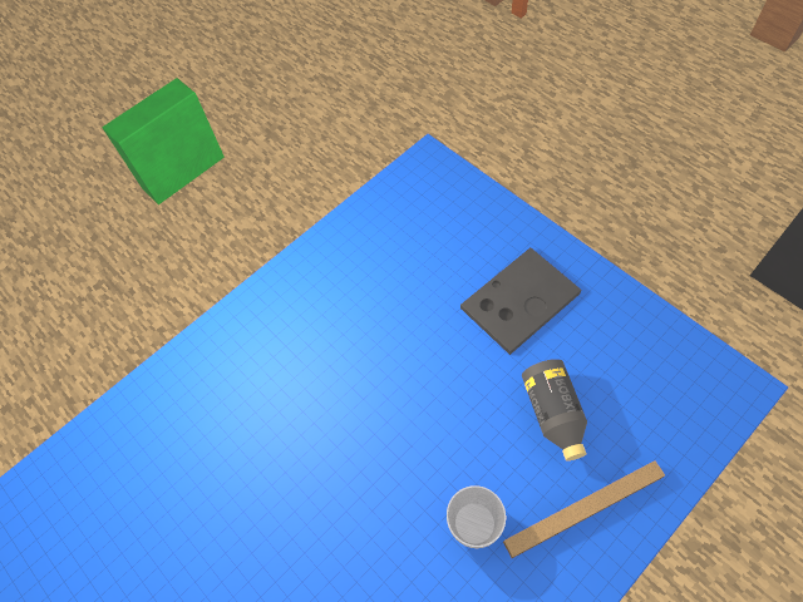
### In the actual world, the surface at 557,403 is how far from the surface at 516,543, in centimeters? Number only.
19.7

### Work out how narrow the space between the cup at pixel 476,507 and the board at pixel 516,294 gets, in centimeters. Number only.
22.6

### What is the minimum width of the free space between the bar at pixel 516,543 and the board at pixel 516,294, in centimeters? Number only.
23.8

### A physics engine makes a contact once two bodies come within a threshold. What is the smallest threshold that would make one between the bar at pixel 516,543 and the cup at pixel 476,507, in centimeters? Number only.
1.1

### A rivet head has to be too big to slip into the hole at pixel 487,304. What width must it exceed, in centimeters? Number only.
2.4

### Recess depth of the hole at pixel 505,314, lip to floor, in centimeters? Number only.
1.3

